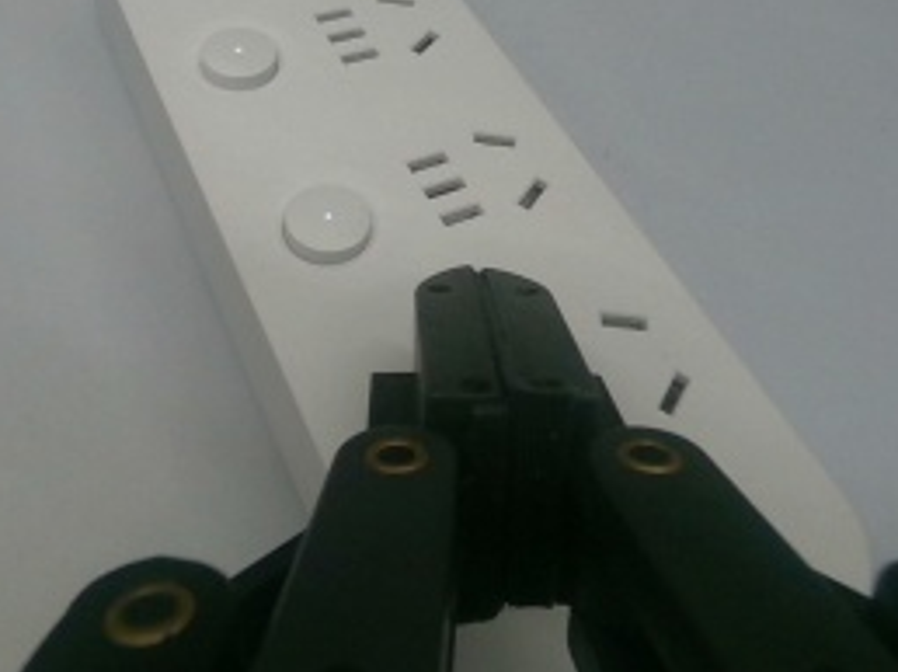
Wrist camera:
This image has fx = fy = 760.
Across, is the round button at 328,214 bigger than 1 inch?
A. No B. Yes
A.
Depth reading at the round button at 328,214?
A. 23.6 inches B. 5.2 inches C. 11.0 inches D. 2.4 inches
B.
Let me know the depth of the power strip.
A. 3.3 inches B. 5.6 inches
B.
